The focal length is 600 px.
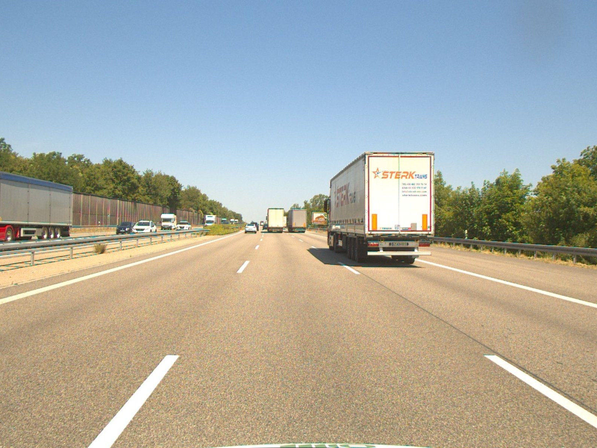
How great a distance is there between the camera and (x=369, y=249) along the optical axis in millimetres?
23276

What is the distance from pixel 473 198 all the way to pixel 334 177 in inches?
734

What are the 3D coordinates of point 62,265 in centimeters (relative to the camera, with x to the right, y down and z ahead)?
(-798, 133, 2037)

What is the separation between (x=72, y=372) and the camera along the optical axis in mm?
6082

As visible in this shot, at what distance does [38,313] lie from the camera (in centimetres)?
994

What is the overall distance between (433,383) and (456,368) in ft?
2.16

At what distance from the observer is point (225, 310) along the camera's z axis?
35.0 feet

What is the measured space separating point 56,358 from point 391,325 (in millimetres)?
4799

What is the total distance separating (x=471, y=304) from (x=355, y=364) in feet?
20.0

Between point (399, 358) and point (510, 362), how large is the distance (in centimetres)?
135

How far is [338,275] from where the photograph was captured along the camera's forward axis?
59.1 ft

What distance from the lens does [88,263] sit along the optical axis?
72.3 ft

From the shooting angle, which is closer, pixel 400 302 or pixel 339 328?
pixel 339 328

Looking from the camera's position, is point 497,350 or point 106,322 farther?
point 106,322

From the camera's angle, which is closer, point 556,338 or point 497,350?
point 497,350

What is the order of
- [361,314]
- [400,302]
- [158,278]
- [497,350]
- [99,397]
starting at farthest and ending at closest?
[158,278]
[400,302]
[361,314]
[497,350]
[99,397]

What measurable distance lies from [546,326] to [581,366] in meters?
2.69

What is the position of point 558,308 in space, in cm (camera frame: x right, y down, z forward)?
(492, 152, 1142)

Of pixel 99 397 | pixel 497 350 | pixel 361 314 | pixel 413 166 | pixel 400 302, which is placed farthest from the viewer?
pixel 413 166

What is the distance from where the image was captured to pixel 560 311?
11.0 metres

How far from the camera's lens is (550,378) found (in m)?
6.02

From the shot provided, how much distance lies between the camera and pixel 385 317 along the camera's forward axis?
10.1 metres

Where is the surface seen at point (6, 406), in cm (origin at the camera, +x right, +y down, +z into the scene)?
(-240, 143, 495)
